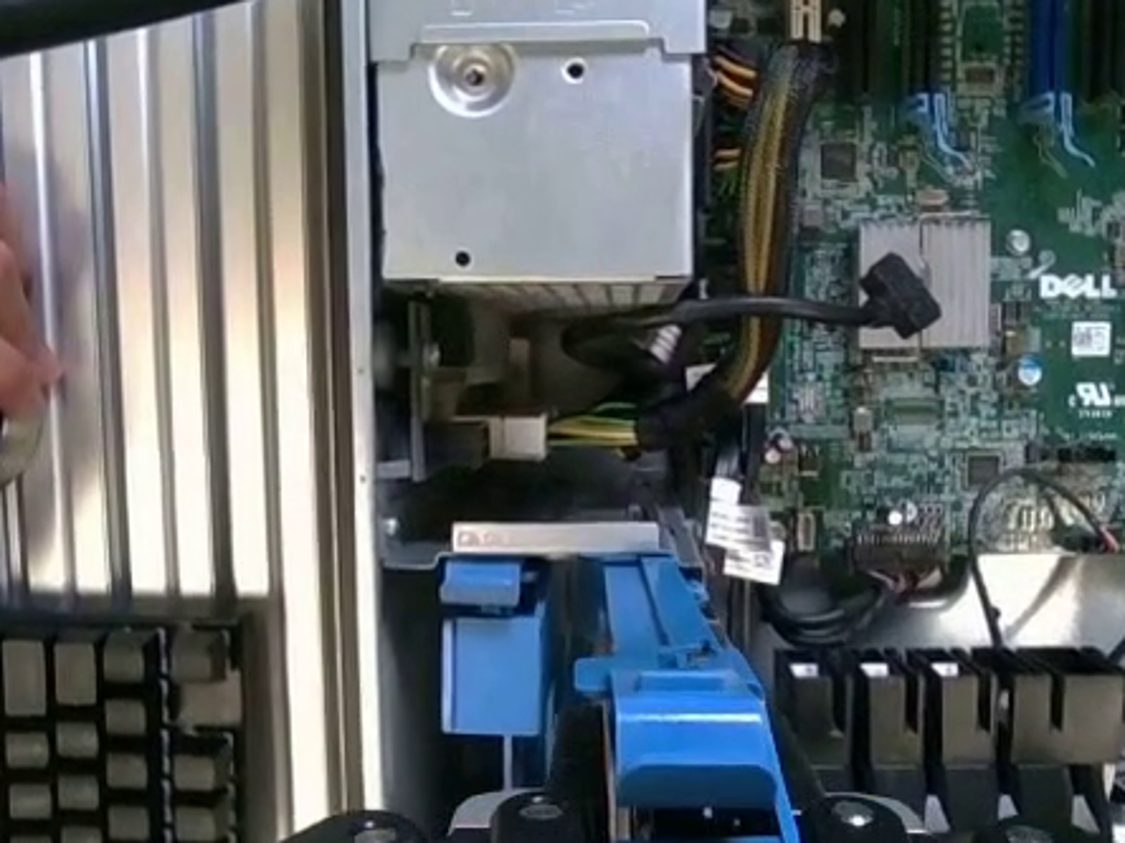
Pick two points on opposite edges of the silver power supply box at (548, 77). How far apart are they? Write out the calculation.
Physical span ≈ 6.2 cm
Endpoints: (376, 77), (692, 77)
Span in pixels = 692 − 376 = 316 px
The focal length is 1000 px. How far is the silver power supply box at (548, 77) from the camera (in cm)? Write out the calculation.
Depth = focal length × physical span ÷ span in pixels = 1000 × 6.2 ÷ 316 = 19.6 cm
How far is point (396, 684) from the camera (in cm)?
21.3
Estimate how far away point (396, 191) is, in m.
0.198
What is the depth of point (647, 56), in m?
0.195
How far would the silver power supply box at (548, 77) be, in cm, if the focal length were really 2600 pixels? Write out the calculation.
Depth = focal length × physical span ÷ span in pixels = 2600 × 6.2 ÷ 316 = 51.0 cm
